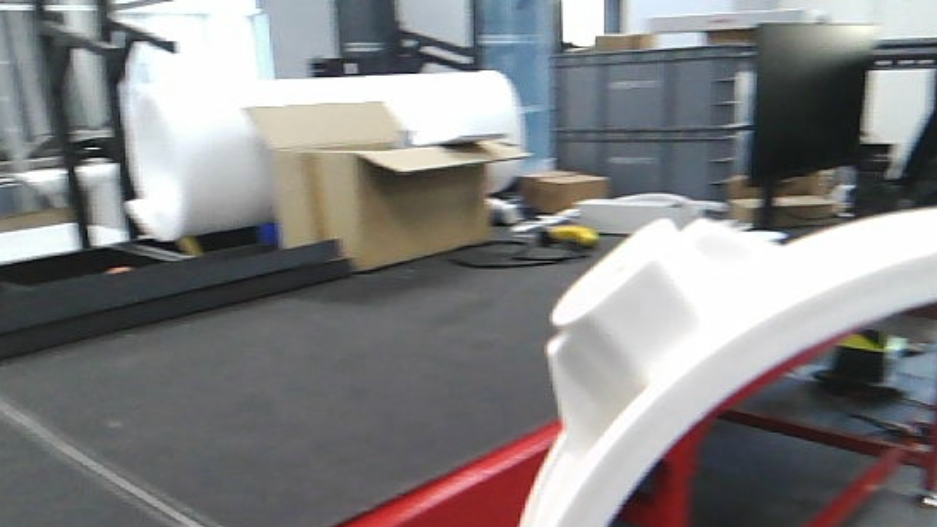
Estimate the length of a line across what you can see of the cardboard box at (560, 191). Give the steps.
True span ≈ 24.3 cm
Edges: (520, 191), (608, 191)
Apparent span = 608 - 520 = 88 px
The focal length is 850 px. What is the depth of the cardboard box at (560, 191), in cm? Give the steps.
Depth = focal length * true span / apparent span = 850 * 24.3 / 88 = 234.7 cm
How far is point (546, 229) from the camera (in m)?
2.062
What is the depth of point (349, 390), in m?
1.131
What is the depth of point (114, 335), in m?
1.452
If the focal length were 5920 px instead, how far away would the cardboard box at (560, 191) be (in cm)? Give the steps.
Depth = focal length * true span / apparent span = 5920 * 24.3 / 88 = 1634.7 cm
